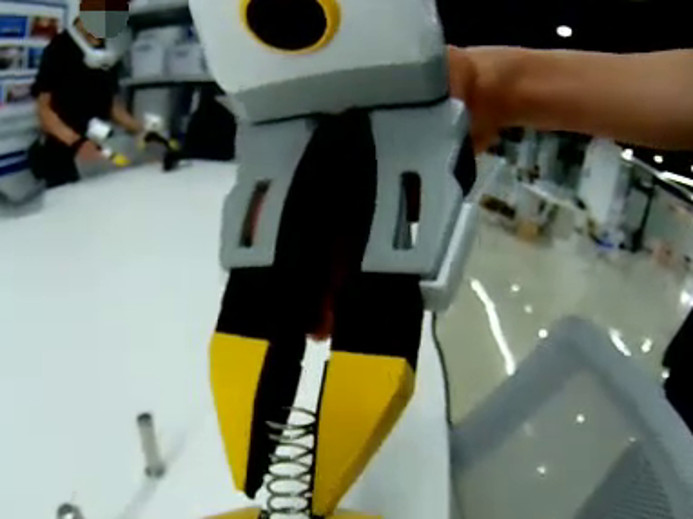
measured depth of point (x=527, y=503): 237 mm.
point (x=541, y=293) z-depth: 3256 mm.
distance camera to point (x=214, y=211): 894 mm.
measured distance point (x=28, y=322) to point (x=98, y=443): 240 mm.
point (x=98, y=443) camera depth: 229 mm.
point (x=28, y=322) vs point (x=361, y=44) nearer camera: Point (x=361, y=44).
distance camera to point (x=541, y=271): 3865 mm.
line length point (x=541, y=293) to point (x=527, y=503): 3450 mm.
